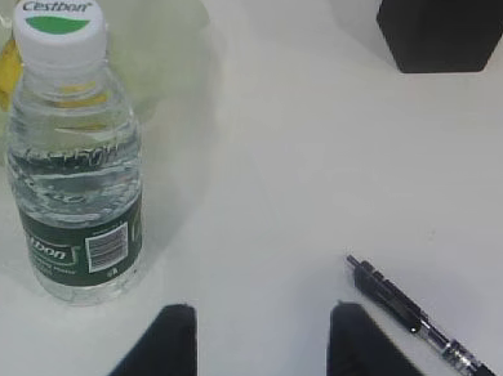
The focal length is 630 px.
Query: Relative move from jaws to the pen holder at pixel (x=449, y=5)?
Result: 5.4 inches right, 1.1 inches up, 14.7 inches forward
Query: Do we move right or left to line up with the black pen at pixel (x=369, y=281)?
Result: right
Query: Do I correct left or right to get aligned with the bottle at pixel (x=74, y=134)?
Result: left
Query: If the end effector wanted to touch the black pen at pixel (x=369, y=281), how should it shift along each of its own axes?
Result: 2.6 inches right, 4.5 inches down, 8.9 inches forward
